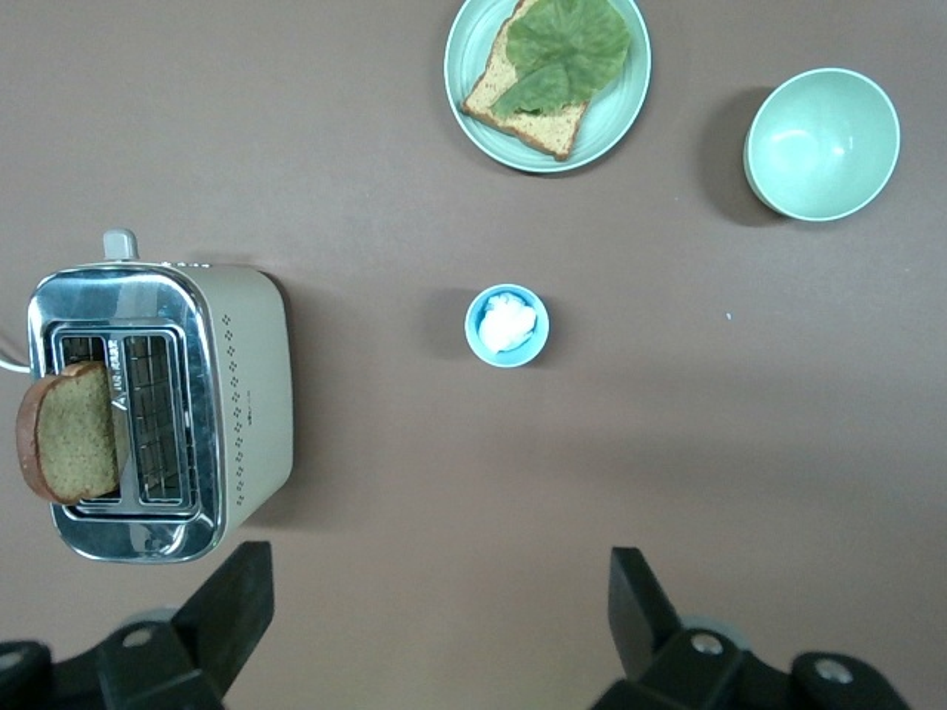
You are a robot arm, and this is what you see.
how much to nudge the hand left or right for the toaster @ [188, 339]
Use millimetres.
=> left 217mm
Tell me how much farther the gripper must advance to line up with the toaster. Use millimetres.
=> 288mm
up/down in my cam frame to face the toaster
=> up
